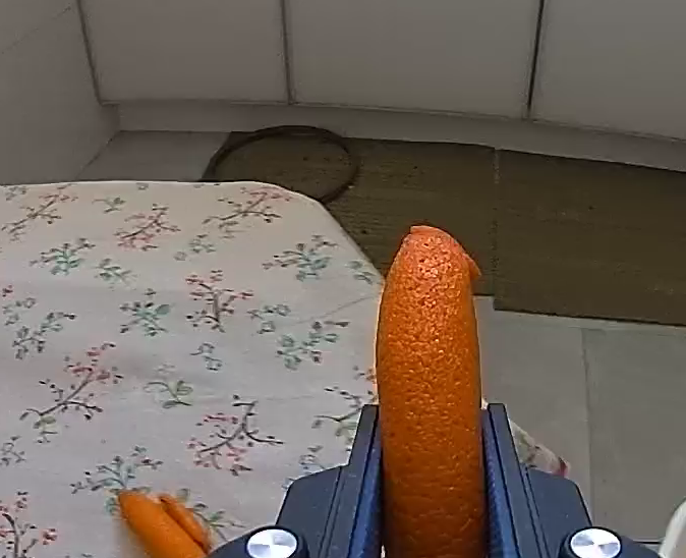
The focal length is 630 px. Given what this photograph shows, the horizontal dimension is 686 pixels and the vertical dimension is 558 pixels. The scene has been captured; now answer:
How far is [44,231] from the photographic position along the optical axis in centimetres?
50.0

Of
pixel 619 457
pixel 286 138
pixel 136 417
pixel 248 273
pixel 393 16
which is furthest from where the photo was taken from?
pixel 286 138

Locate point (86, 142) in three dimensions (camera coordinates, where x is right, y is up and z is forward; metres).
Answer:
(-0.492, 0.253, 1.097)

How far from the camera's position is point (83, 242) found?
1.602 feet

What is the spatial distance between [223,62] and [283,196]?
588 millimetres

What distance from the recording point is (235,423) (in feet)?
1.205

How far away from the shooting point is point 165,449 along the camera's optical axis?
1.153 ft

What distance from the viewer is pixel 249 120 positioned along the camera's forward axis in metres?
1.109

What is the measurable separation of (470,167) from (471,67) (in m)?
0.172

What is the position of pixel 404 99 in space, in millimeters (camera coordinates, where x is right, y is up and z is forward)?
(96, 294, 995)

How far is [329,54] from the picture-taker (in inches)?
38.09

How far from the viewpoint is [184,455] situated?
348mm

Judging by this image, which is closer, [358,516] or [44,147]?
[358,516]

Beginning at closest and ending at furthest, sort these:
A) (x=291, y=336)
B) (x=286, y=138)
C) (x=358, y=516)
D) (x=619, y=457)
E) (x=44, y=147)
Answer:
1. (x=358, y=516)
2. (x=291, y=336)
3. (x=619, y=457)
4. (x=44, y=147)
5. (x=286, y=138)

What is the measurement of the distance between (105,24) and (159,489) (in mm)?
939

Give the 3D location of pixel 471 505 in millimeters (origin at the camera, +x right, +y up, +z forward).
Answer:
(19, -35, 90)

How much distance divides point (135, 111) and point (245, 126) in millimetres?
236

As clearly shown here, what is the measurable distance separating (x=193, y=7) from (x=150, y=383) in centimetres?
77.3

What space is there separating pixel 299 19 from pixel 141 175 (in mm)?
389

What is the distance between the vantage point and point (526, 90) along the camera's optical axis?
93.2 centimetres

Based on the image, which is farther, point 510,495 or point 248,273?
point 248,273

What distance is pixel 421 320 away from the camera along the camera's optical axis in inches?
4.11

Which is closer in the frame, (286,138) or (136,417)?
(136,417)
